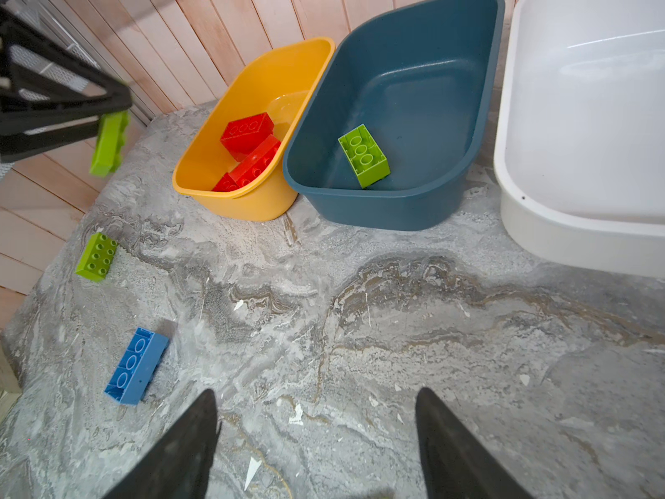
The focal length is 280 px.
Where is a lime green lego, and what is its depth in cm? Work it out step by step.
Pixel: (99, 250)
Endpoints: (88, 278), (107, 237)
Size in pixels = √((107 − 88)² + (278 − 237)²) = 45 px
Actual size ≈ 6.7 cm
Distance from the camera = focal length × actual size / size in pixels = 280 × 6.7 / 45 = 41.7 cm
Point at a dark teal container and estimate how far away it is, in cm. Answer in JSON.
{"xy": [410, 73], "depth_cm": 35.4}
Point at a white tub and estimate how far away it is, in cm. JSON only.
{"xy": [615, 142], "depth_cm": 21.7}
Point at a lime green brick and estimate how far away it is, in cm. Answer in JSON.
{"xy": [111, 139], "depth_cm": 20.7}
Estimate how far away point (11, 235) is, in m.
0.548
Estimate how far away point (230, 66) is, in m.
0.557
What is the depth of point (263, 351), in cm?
26.0
